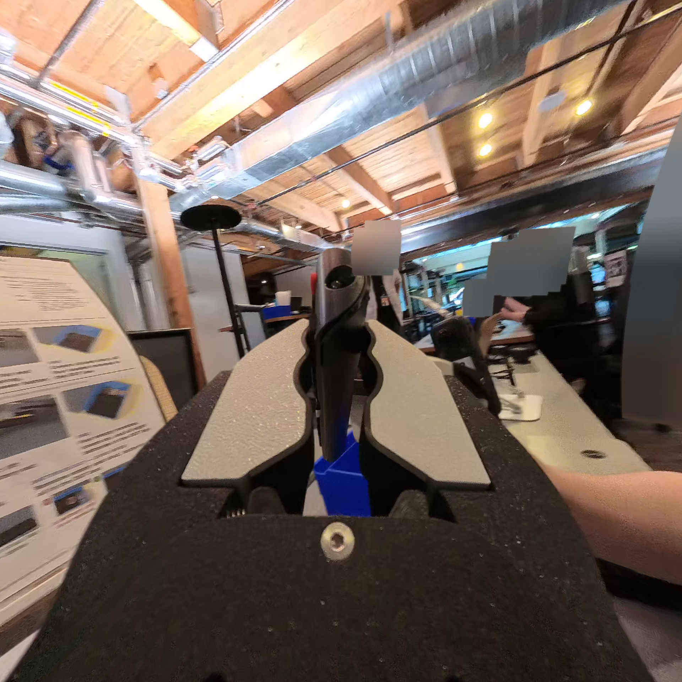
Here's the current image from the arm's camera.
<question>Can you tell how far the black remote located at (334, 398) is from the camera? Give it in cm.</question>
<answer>12.9 cm</answer>
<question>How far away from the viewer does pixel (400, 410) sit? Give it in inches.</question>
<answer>3.2 in</answer>
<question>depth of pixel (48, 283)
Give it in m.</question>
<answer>0.421 m</answer>
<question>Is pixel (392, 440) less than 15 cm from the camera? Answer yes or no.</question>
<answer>Yes</answer>
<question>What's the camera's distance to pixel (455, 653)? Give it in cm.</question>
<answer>3.8 cm</answer>
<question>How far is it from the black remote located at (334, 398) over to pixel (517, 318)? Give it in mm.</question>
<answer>2191 mm</answer>
